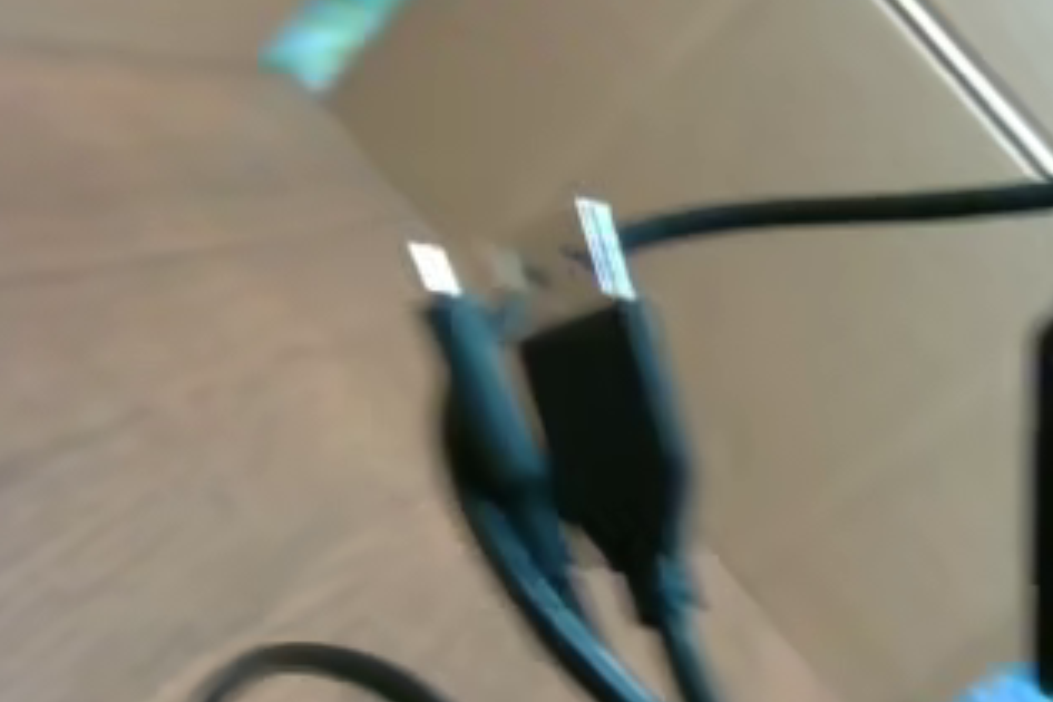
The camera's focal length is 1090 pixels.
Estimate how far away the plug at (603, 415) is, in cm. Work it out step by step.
Actual size ≈ 1.6 cm
Edges: (544, 429), (675, 399)
Size in the image = sqrt((675 - 544)^2 + (429 - 399)^2) = 134 px
Depth = focal length * actual size / size in the image = 1090 * 1.6 / 134 = 13.0 cm
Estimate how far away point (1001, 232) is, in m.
0.880
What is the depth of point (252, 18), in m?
0.879
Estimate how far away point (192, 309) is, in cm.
63.4
